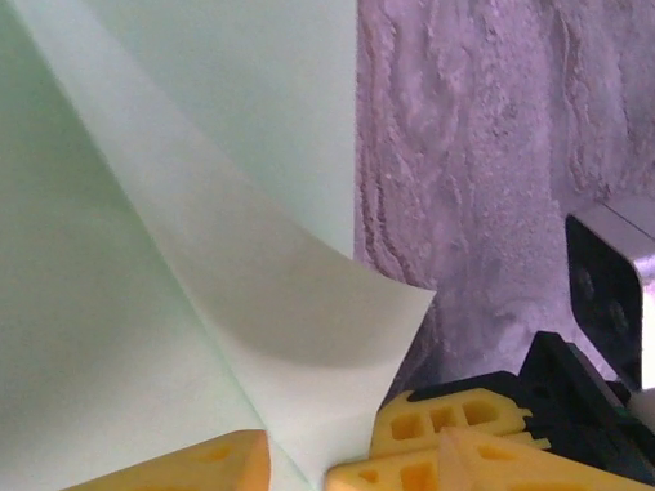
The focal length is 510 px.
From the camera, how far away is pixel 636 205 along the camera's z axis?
0.445 ft

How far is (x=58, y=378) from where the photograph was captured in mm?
95

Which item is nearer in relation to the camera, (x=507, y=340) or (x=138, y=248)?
(x=138, y=248)

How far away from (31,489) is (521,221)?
0.183 m

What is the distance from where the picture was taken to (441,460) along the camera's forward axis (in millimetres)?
88

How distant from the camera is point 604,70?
0.216 m

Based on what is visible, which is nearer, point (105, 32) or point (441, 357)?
point (105, 32)

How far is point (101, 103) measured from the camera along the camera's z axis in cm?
8.7

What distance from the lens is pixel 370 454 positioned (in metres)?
0.152

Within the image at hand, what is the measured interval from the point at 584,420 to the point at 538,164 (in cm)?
10.0

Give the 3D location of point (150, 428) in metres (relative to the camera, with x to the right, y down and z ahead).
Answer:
(-0.039, 0.041, 0.112)

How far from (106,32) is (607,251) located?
12.1 centimetres

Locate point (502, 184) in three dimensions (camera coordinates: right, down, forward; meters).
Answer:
(0.064, -0.022, 0.185)

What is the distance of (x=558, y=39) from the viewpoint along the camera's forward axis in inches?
7.20

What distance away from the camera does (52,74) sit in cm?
8.1

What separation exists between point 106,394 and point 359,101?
0.087 m

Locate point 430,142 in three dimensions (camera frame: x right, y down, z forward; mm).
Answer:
(30, -30, 149)

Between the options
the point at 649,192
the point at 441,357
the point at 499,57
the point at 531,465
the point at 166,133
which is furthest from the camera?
the point at 649,192

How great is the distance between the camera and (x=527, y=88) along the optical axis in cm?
17.8

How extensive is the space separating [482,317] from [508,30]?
0.108m

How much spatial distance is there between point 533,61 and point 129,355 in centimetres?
15.8

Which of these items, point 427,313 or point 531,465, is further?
point 427,313

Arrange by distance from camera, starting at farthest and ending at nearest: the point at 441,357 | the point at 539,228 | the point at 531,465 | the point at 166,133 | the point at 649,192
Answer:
the point at 649,192, the point at 539,228, the point at 441,357, the point at 166,133, the point at 531,465
